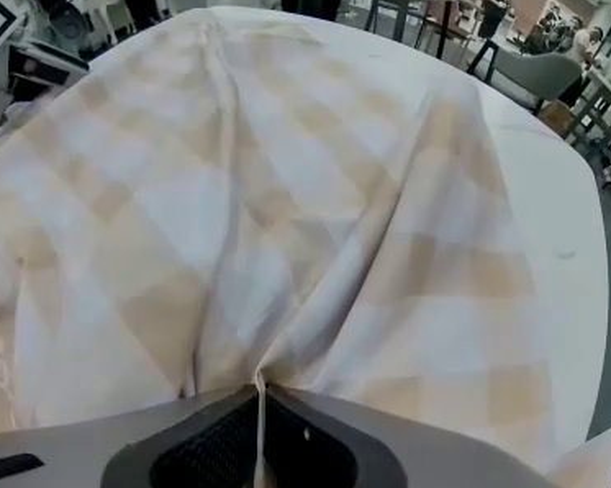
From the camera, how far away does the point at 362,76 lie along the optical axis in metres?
0.263

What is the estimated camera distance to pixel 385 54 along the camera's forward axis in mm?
297

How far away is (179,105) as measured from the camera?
169 mm

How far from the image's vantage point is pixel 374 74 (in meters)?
0.268

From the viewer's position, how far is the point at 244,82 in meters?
0.190
